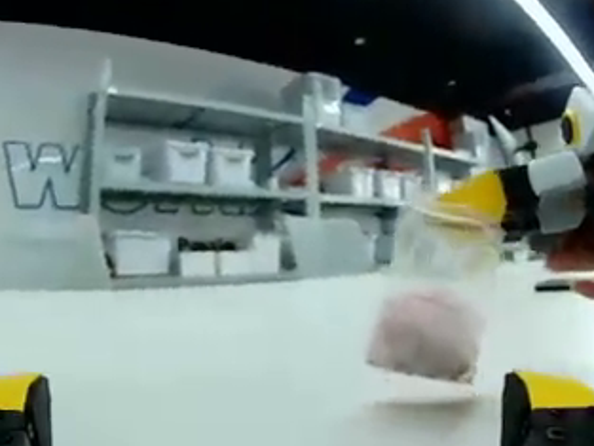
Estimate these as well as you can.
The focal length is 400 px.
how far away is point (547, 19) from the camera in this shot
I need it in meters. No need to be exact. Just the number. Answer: 2.2
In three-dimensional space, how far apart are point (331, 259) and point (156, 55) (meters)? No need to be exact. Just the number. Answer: 2.4
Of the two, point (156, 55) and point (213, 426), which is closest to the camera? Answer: point (213, 426)
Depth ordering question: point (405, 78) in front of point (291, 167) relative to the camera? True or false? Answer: false
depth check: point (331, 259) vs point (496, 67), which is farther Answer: point (496, 67)
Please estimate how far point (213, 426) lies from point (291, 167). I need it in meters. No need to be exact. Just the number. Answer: 3.3
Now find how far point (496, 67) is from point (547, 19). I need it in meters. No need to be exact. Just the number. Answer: 1.7
